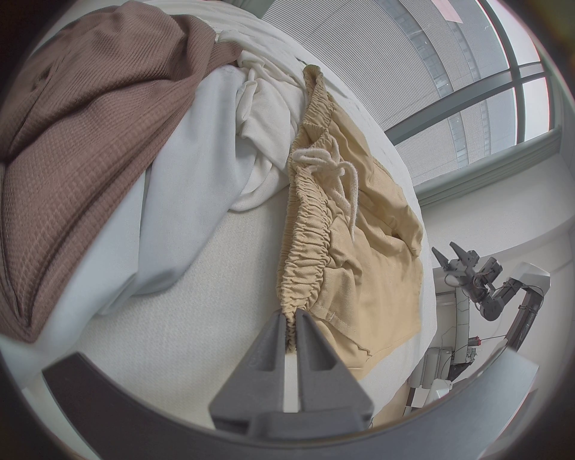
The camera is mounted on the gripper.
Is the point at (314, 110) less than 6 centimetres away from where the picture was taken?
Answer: No
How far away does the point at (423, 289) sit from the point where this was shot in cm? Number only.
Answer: 40.7
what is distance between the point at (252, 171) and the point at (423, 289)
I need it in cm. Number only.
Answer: 62.8
